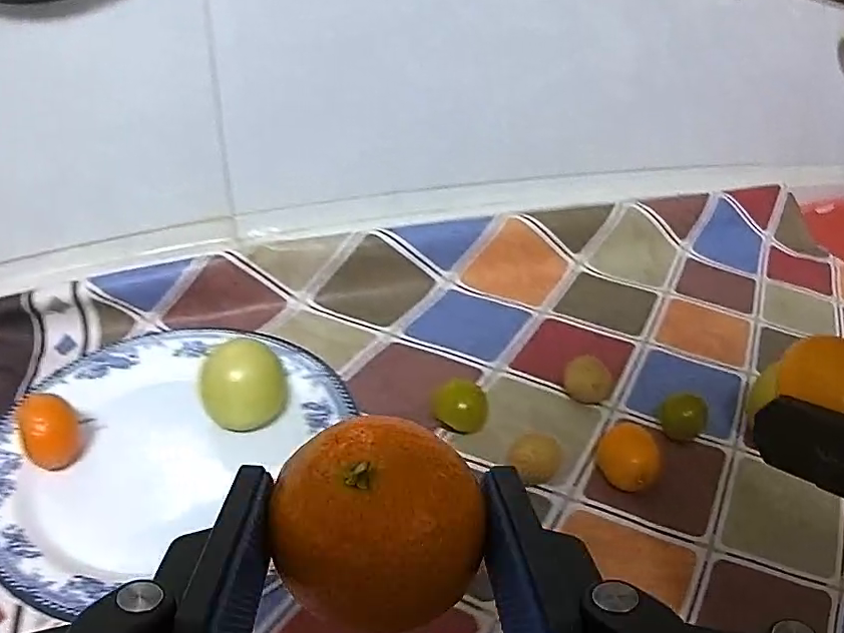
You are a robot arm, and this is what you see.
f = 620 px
Should someone behind the camera, looking the same way, grab the small tangerine @ [51, 432] with their right or left hand to avoid reaching across their body?
Answer: left
Would the left-right distance between the small tangerine @ [51, 432] and the green apple start shrinking if the small tangerine @ [51, 432] rolled toward the left of the picture?
Answer: no
